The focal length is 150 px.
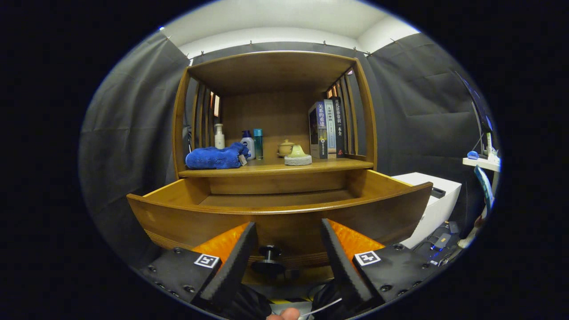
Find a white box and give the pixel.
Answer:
(437, 200)

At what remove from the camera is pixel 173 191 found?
0.933 ft

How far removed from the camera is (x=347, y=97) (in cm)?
46.4

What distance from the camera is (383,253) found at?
2.50 inches

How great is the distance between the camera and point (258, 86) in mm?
568

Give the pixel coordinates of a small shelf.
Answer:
[482, 162]

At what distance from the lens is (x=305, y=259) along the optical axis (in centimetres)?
15.8

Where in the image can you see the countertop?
(275,166)

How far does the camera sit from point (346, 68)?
38.8 centimetres

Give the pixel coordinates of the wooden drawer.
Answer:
[279,213]

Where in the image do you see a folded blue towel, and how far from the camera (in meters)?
[216,158], 0.373 meters

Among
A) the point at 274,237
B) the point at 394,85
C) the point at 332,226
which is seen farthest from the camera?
the point at 394,85

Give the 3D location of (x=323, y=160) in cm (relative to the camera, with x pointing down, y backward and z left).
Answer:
(-1.9, -47.5, -12.0)

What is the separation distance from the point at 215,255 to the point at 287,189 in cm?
41.5

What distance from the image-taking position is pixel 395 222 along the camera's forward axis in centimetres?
16.2

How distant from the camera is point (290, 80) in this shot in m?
0.521

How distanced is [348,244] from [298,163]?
306 mm

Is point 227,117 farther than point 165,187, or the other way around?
point 227,117

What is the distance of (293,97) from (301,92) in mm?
54

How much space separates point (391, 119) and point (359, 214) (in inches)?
50.30

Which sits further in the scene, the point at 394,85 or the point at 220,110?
the point at 394,85

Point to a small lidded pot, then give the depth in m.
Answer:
[286, 147], 0.613 m

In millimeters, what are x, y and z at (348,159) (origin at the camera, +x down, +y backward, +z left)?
(-23, -459, -204)
